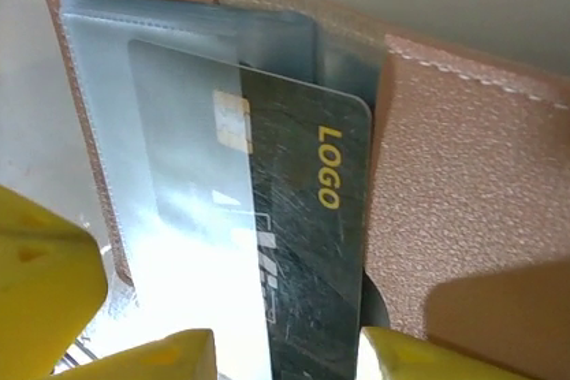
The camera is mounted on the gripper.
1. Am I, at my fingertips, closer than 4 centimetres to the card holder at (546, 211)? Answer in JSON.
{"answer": false}
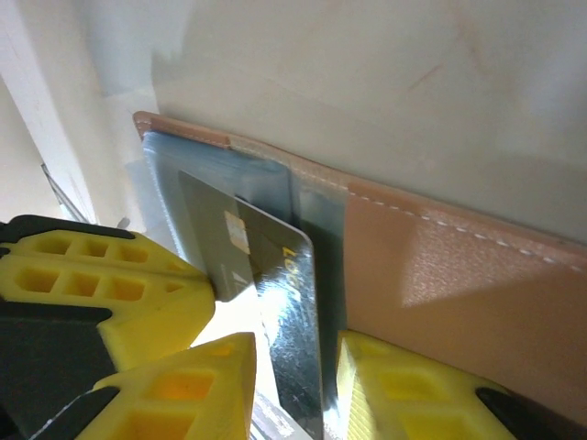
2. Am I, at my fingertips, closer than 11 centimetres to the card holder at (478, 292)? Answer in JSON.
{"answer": true}
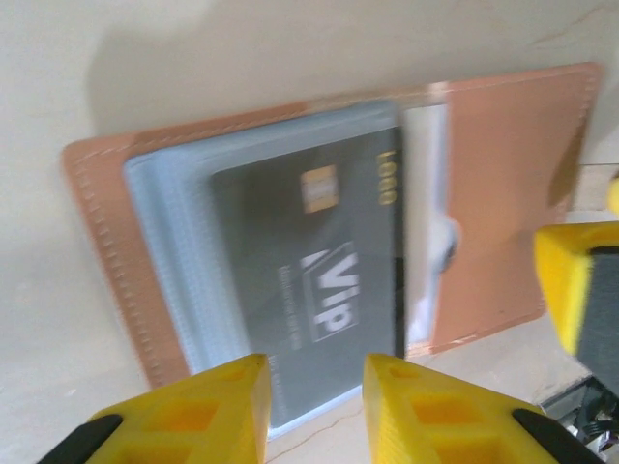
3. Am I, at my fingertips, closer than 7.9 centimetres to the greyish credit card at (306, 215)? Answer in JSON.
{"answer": true}
